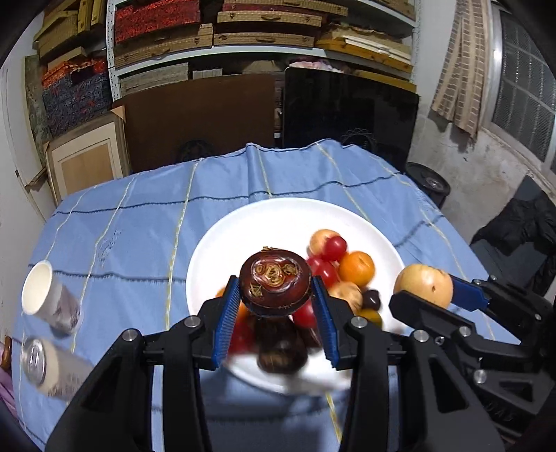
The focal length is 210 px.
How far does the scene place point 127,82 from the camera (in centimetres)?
73.7

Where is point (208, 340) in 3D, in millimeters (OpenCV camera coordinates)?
(-25, 41, 69)

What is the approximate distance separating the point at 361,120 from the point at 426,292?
130.0cm

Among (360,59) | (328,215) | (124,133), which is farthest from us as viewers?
(360,59)

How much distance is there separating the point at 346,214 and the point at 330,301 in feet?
0.77

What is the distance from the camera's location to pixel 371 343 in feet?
0.21

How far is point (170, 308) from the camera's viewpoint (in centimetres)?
22.1

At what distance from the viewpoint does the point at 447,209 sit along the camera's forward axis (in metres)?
1.17

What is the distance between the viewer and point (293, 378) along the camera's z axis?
162 millimetres

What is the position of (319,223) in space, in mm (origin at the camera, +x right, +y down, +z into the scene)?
(67, -9, 314)

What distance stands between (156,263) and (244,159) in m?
0.30

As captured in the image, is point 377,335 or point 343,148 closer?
point 377,335

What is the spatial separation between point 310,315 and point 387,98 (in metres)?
1.42

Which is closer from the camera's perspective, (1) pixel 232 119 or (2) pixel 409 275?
(2) pixel 409 275

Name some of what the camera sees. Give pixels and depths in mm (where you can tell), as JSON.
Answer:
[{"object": "dark mangosteen", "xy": [275, 286], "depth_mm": 108}, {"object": "white plate", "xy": [288, 216], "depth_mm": 313}, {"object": "can", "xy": [52, 369]}]

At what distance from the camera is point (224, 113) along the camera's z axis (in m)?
1.00

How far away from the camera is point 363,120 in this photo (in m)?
1.10

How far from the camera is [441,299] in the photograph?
9.0 centimetres
